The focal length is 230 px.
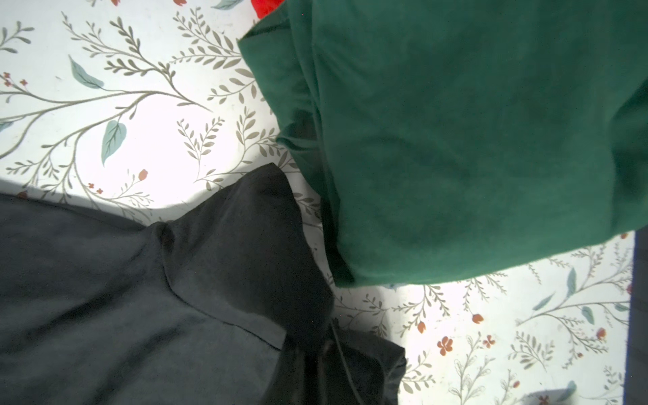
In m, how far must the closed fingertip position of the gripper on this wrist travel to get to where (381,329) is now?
0.143

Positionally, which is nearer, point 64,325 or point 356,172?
point 356,172

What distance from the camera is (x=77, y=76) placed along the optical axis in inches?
6.44

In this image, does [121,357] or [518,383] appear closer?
[121,357]

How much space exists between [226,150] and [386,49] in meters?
0.129

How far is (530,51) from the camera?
0.107 meters

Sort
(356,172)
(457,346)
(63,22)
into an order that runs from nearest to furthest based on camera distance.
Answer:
(356,172), (63,22), (457,346)

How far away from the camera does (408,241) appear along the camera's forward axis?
0.116 m

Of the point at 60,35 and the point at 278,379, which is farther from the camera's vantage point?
the point at 60,35

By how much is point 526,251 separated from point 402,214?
0.236 feet

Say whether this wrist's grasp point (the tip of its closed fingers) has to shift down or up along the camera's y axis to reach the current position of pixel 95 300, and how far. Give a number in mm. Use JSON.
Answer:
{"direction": "down", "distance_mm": 23}

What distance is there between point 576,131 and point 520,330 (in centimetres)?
20.6

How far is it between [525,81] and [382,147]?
0.237 feet

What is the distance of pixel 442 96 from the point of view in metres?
0.112

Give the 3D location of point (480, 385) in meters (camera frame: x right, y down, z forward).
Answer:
(0.164, 0.173, 0.222)

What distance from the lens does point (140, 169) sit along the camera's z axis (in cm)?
17.3

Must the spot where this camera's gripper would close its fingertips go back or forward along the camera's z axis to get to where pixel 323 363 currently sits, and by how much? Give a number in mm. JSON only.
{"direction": "back", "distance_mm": 28}

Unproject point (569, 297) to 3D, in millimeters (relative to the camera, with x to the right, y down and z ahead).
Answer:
(256, 93, 226)

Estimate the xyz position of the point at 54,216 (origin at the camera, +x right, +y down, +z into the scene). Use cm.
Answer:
(-19.0, 1.3, 16.6)

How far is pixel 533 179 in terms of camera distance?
0.109 m

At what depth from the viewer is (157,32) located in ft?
0.549

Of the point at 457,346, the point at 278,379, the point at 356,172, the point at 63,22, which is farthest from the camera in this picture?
the point at 457,346

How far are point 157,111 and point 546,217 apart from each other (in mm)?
251

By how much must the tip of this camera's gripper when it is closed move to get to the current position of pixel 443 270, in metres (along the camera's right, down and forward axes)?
(0.071, -0.014, 0.027)

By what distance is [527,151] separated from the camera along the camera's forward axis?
10.9 cm

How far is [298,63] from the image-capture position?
12.7 cm

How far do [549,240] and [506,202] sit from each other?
0.035 metres
